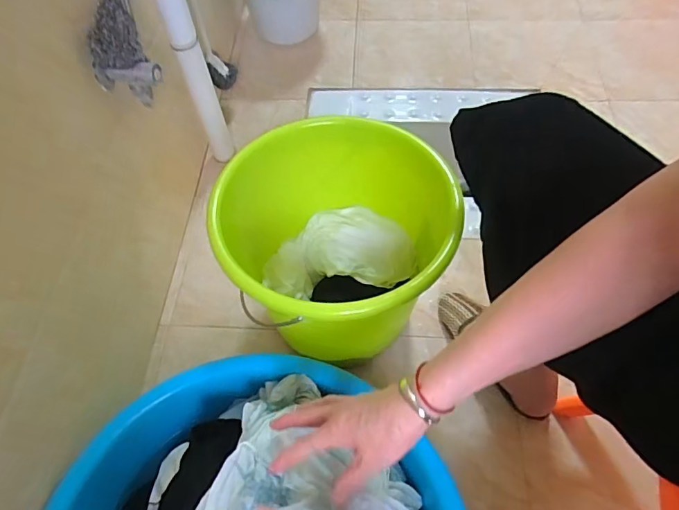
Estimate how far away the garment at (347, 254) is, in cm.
78.3
